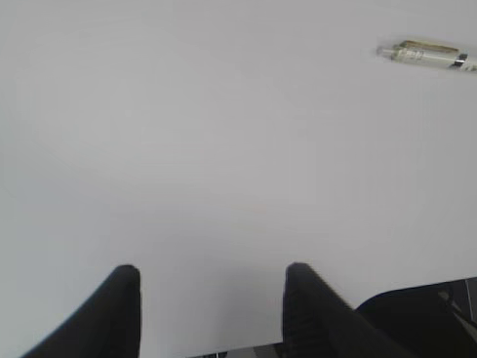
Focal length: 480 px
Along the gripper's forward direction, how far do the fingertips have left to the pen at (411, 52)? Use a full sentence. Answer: Only counting the approach direction, the pen at (411, 52) is forward of the fingertip plane by 9.9 in.
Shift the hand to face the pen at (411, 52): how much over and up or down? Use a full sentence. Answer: The horizontal and vertical correction to target the pen at (411, 52) is 5.6 in right and 1.1 in up.
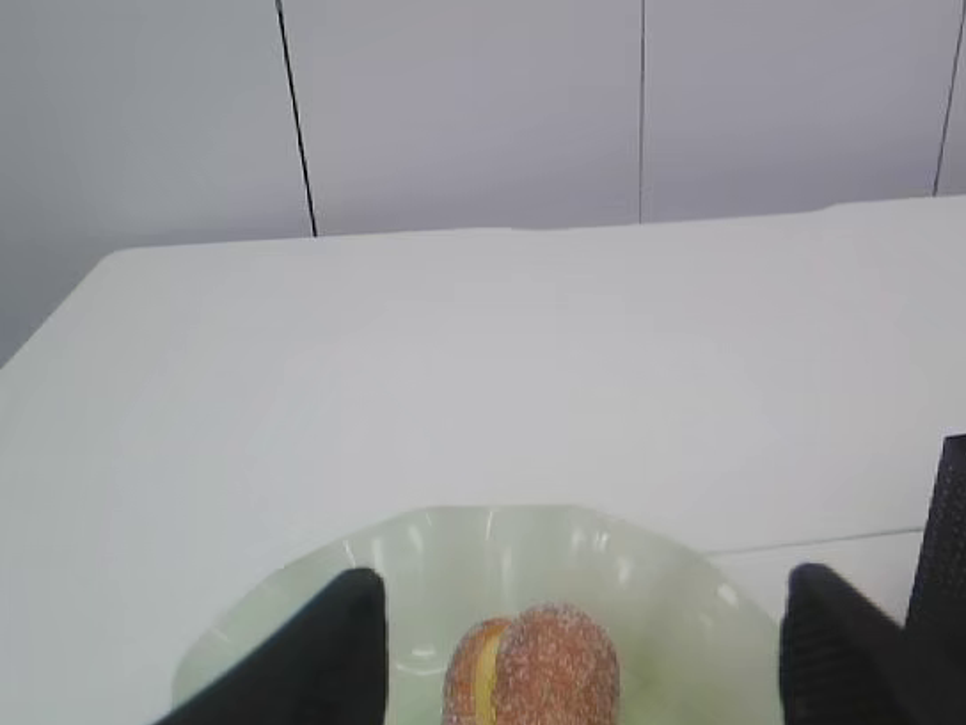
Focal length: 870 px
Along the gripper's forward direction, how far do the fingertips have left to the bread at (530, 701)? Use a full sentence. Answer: Only counting the approach direction, the bread at (530, 701) is forward of the fingertip plane by 5.2 in.
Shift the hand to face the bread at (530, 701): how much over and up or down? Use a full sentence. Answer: The horizontal and vertical correction to target the bread at (530, 701) is 0.6 in left and 4.8 in down.
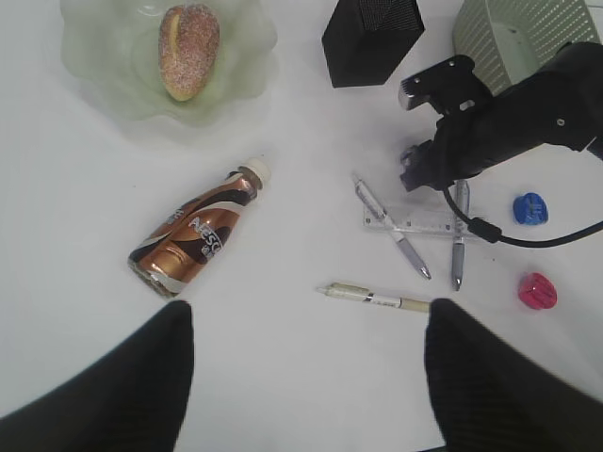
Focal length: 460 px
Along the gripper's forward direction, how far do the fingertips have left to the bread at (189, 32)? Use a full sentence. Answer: Only counting the approach direction, the bread at (189, 32) is forward of the fingertip plane by 16.1 in.
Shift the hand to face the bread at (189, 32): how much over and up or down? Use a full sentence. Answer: The horizontal and vertical correction to target the bread at (189, 32) is 4.7 in left and 2.8 in up.
